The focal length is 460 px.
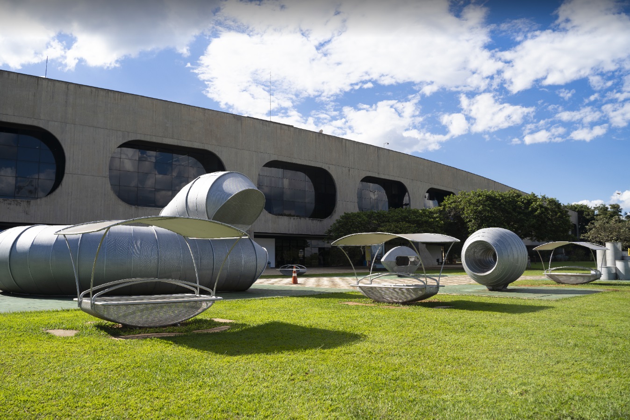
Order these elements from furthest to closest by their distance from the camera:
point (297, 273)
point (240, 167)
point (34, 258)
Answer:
1. point (240, 167)
2. point (297, 273)
3. point (34, 258)

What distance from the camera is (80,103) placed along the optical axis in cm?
3606

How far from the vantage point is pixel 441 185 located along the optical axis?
213ft

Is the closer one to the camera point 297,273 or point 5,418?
point 5,418

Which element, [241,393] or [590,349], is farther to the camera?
[590,349]

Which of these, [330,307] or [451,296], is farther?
[451,296]

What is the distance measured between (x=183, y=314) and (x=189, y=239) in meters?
6.83

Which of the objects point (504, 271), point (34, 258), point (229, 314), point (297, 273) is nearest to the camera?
point (229, 314)

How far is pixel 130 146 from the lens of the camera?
131 feet

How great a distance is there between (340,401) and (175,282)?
5652 millimetres

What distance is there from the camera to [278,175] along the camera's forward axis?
49.2m

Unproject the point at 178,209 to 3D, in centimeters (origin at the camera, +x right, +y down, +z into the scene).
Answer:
(-538, -2, 1791)

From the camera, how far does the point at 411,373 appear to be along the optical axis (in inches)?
225

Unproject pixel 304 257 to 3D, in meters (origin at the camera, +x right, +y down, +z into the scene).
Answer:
(-1.14, 5.40, 51.56)

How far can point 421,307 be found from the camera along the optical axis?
12531 millimetres

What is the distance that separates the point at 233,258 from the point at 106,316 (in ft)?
28.1

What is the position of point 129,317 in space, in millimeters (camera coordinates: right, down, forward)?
(-3339, 1941, 8180)

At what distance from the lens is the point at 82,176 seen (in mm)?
35938

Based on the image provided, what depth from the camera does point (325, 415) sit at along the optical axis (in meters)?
4.31

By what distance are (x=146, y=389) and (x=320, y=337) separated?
11.9 ft

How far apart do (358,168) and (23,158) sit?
33392 millimetres

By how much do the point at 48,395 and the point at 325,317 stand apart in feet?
21.6

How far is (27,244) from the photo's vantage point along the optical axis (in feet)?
46.8
